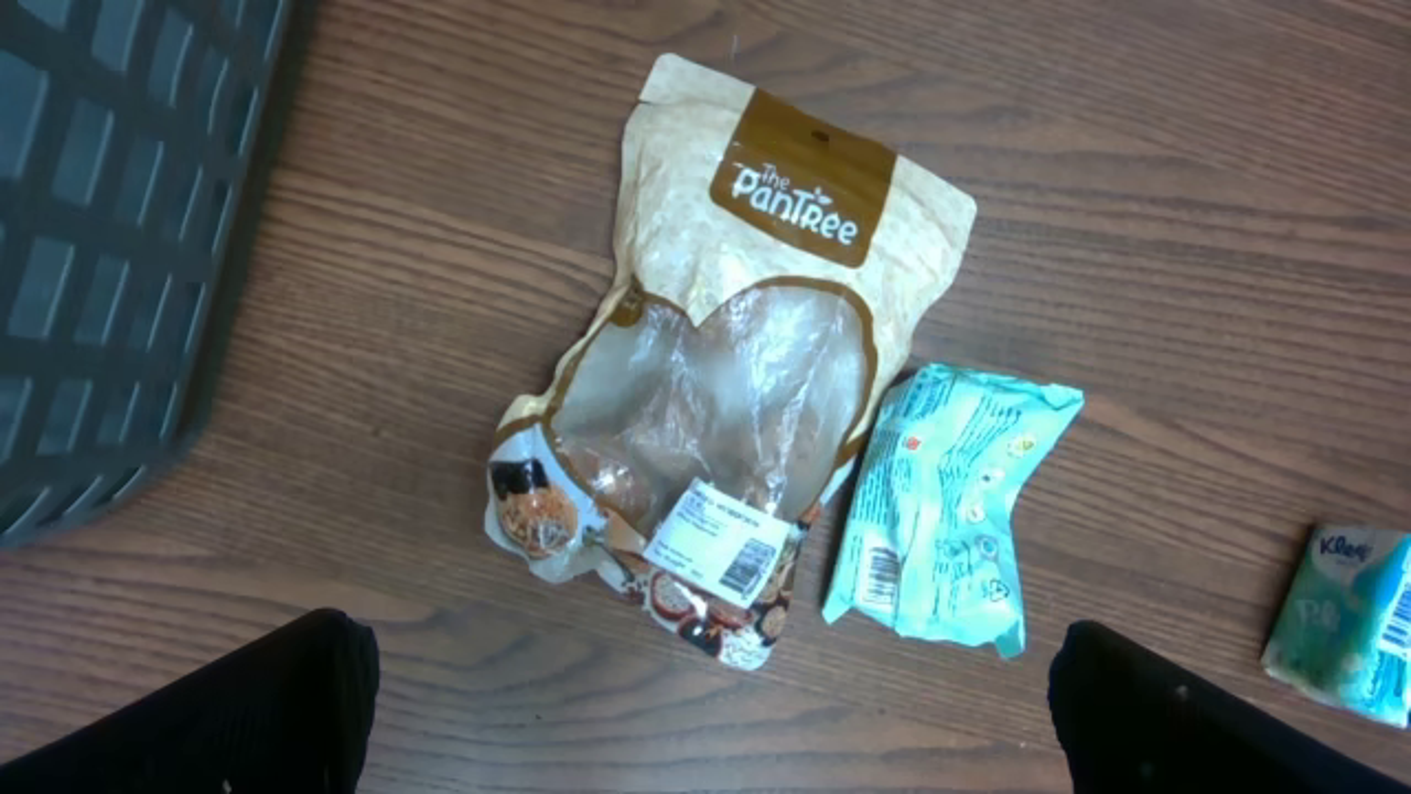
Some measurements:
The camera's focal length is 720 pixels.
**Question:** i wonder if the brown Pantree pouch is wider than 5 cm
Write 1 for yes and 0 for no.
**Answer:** 1

